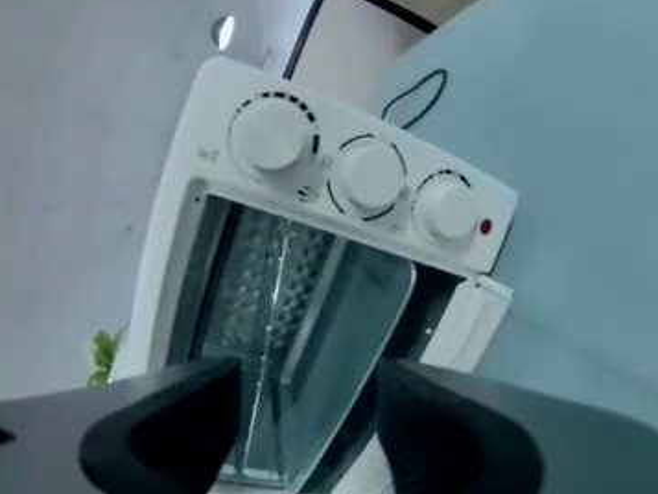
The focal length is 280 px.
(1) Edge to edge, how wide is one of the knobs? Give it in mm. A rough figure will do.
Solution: One of the knobs is roughly 43 mm across.
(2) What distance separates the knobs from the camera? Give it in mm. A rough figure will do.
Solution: The knobs sit 158 mm from the camera.
